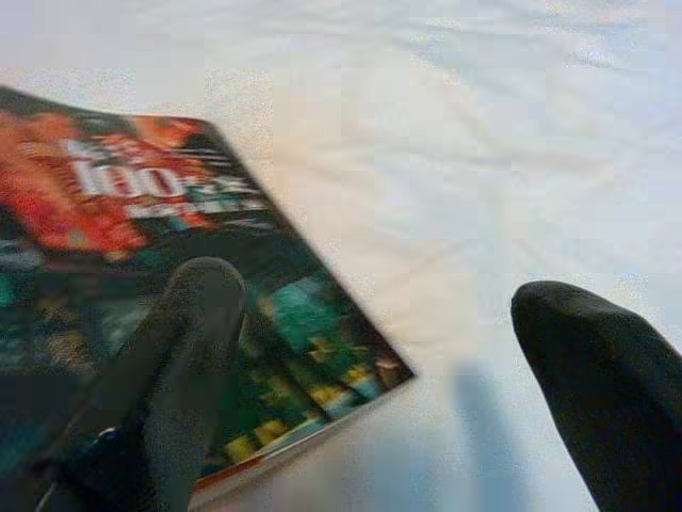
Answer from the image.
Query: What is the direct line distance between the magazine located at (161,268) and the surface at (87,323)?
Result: Approx. 3.5 centimetres.
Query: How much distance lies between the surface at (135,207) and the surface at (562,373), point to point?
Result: Approx. 16.1 centimetres.
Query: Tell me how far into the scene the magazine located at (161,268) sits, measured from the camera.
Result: Approx. 15.6 centimetres.
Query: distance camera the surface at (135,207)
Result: Approx. 17.4 centimetres.
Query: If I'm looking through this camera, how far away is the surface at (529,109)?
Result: Approx. 25.2 centimetres.
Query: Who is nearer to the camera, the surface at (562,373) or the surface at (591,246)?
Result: The surface at (562,373).
